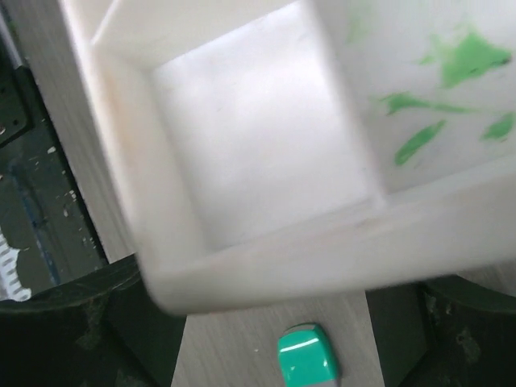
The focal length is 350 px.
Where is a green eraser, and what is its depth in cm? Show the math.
Position in the image: (306, 358)
Edge pixels: (279, 363), (332, 353)
Span in the image = sqrt((332 - 279)**2 + (363 - 353)**2) = 54 px
Physical span ~ 4.4 cm
Depth = focal length * physical span / span in the image = 350 * 4.4 / 54 = 28.5 cm
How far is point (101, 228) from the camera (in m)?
0.354
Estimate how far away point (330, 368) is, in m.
0.276
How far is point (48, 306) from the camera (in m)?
0.063
